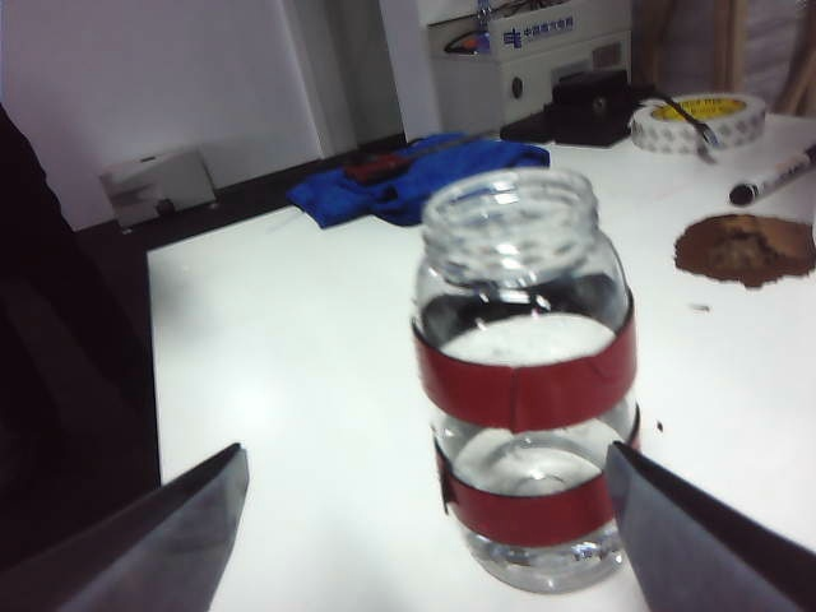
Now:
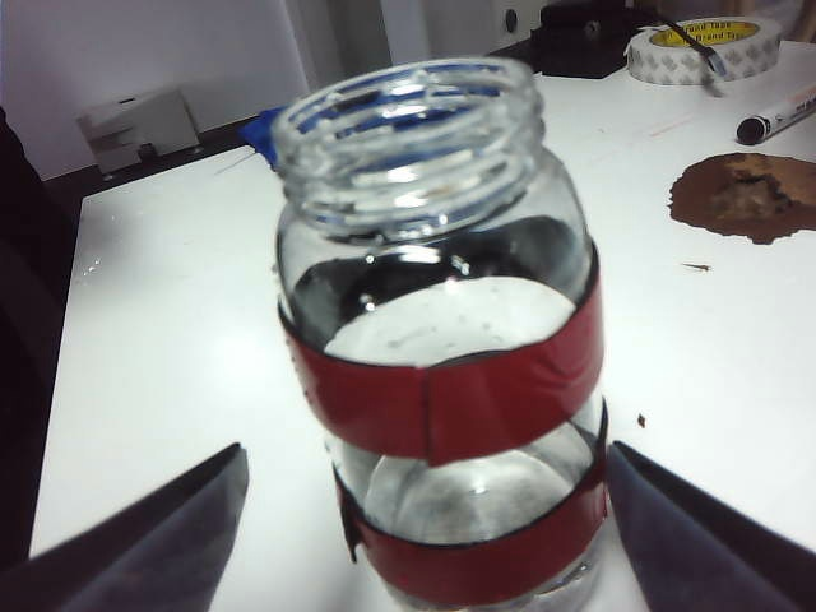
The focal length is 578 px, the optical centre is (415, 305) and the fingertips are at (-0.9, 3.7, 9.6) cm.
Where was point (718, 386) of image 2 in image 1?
[720, 399]
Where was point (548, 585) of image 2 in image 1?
[588, 538]
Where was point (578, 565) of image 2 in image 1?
[608, 527]
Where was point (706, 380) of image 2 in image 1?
[711, 395]
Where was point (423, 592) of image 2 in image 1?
[499, 533]
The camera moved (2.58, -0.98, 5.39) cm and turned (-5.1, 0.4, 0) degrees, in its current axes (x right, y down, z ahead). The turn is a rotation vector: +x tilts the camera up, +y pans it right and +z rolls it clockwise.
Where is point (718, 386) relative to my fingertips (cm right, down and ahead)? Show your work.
In image 1: (720, 399)
Lens distortion: small
Without the rotation = (720, 399) rotated by (5.1, -0.4, 0) degrees = (712, 347)
Shift in y = 347 − 386 = -39 px
Pixels from centre = 347 − 305 = 42 px
Depth = (focal length × move down − pixels from centre × move ahead) ÷ shift = (578 × (-0.98) − 42 × 5.39) ÷ (-39) = (-566.44 − 226.38) ÷ (-39) = -792.82 ÷ (-39) = 20.3 cm
Right of the camera = (x − centre x) × depth ÷ focal length = (718 − 415) × 20.3 ÷ 578 = 10.6 cm
Down from the camera = (y − centre y) × depth ÷ focal length = (386 − 305) × 20.3 ÷ 578 = 2.8 cm
From the fingertips = (right, down, depth) − fingertips = (10.6, 2.8, 20.3) − (-0.9, 3.7, 9.6) = (11.5, -0.9, 10.7) cm
Between the fingers? no
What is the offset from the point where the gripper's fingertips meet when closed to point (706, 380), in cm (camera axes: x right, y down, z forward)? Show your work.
In image 1: (711, 395)
Lens distortion: small
Without the rotation = (711, 395) rotated by (5.1, -0.4, 0) degrees = (703, 343)
Shift in y = 343 − 380 = -37 px
Pixels from centre = 343 − 305 = 38 px
Depth = (focal length × move down − pixels from centre × move ahead) ÷ shift = (578 × (-0.98) − 38 × 5.39) ÷ (-37) = (-566.44 − 204.82) ÷ (-37) = -771.26 ÷ (-37) = 20.8 cm
Right of the camera = (x − centre x) × depth ÷ focal length = (706 − 415) × 20.8 ÷ 578 = 10.5 cm
Down from the camera = (y − centre y) × depth ÷ focal length = (380 − 305) × 20.8 ÷ 578 = 2.7 cm
From the fingertips = (right, down, depth) − fingertips = (10.5, 2.7, 20.8) − (-0.9, 3.7, 9.6) = (11.4, -1.0, 11.2) cm
Between the fingers? no
